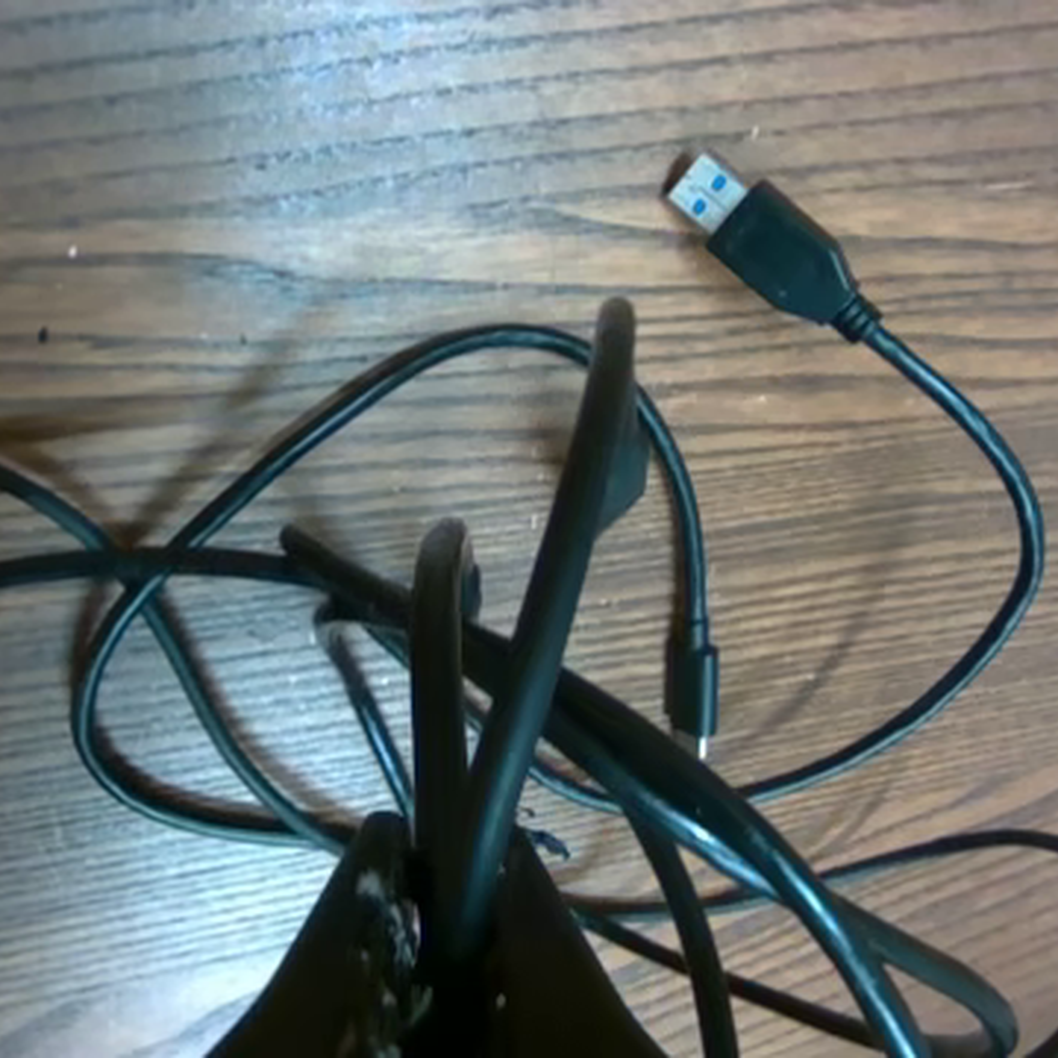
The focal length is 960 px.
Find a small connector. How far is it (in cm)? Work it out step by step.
Location: (771, 245)
Edges: (678, 161), (868, 332)
Size in the image = √((868 − 678)² + (332 − 161)²) = 256 px
Real size ≈ 5.5 cm
Distance = focal length × real size / size in the image = 960 × 5.5 / 256 = 20.6 cm
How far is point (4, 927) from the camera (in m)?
0.201
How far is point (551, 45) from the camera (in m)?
0.178
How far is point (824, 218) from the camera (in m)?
0.205
